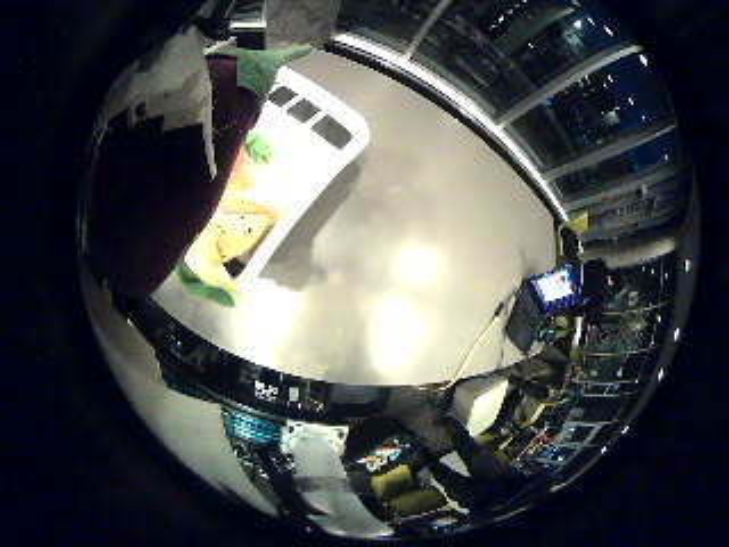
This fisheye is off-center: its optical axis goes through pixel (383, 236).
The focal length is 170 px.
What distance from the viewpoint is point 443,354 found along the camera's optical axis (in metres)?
0.399

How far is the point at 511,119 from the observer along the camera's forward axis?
141.7 cm

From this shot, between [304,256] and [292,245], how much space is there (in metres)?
0.033

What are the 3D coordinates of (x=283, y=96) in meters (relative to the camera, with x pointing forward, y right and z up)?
(0.270, -0.222, 0.279)

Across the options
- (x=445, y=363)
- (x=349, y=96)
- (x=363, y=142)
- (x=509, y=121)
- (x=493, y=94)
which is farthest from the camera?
(x=493, y=94)

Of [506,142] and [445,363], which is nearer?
[445,363]

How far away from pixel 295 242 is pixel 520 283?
2.784ft

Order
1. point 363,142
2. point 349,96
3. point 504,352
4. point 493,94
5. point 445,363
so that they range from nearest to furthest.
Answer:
1. point 363,142
2. point 445,363
3. point 349,96
4. point 504,352
5. point 493,94

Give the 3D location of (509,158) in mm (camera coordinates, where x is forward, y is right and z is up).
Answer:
(2102, 1836, 1026)

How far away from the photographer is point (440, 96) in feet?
4.183

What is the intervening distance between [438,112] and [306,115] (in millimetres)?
503

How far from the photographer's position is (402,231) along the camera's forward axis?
1.390 feet

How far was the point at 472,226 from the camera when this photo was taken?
1.735 ft

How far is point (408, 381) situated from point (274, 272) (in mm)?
427

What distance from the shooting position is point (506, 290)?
0.553 m

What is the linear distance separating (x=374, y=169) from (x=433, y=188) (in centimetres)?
18.6

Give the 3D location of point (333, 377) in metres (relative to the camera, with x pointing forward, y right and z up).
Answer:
(0.288, -0.118, -0.333)

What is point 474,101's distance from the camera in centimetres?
149.1

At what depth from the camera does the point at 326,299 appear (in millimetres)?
325

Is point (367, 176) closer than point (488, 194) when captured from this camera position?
Yes

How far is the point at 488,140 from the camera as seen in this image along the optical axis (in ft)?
6.329

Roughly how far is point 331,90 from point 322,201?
0.366 m

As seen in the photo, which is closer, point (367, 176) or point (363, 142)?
point (363, 142)
